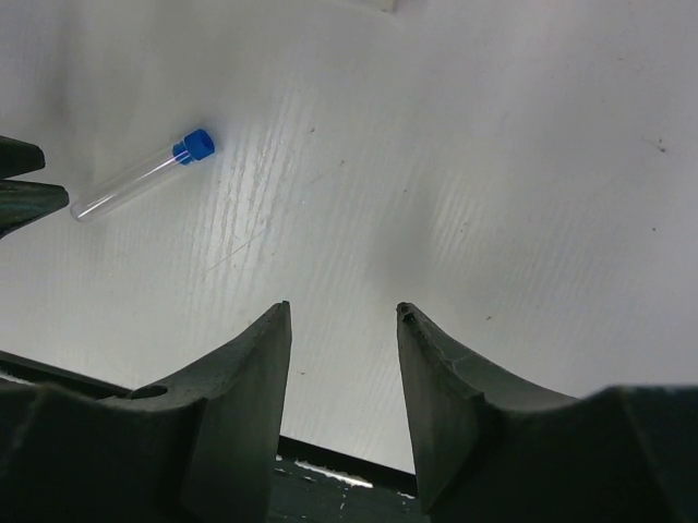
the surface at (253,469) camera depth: 9 cm
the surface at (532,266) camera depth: 21 cm
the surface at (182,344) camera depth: 24 cm
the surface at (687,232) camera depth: 20 cm
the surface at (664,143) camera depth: 19 cm
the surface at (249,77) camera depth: 20 cm
